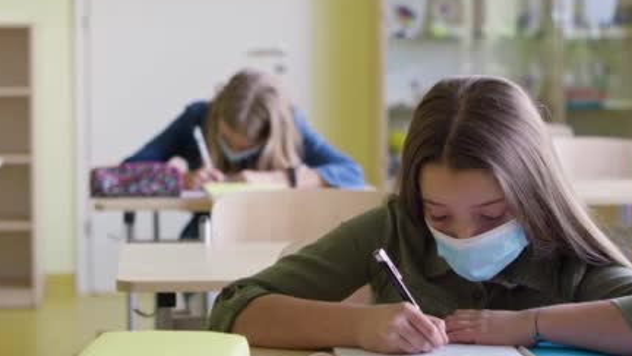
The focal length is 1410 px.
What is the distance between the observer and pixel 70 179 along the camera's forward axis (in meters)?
6.86

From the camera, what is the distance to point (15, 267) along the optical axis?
6.91 m

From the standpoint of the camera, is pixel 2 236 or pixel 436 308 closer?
pixel 436 308

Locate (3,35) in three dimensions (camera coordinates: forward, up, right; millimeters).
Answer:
(6790, 682, -1502)

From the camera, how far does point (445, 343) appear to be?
1.68 meters

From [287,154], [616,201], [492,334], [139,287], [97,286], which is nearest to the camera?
[492,334]

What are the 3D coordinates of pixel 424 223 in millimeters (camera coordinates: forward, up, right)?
(1956, -63, 151)

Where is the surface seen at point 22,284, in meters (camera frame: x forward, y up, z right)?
(6.69, -0.51, -1.39)

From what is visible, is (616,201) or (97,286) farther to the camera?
(97,286)

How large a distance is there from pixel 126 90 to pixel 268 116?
8.12 feet

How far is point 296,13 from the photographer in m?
6.92

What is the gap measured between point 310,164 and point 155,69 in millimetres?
2333

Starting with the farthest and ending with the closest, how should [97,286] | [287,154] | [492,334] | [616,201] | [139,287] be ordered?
[97,286] → [287,154] → [616,201] → [139,287] → [492,334]

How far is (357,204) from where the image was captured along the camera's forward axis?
305 centimetres

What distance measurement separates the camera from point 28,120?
6796mm

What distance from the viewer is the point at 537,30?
23.6 ft

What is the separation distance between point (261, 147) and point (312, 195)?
1.48 m

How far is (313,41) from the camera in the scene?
6.94 m

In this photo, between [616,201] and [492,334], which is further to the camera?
[616,201]

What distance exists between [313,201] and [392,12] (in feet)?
13.3

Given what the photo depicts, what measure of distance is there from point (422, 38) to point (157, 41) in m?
1.32

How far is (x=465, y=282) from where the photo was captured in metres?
1.93

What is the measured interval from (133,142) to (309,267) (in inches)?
196
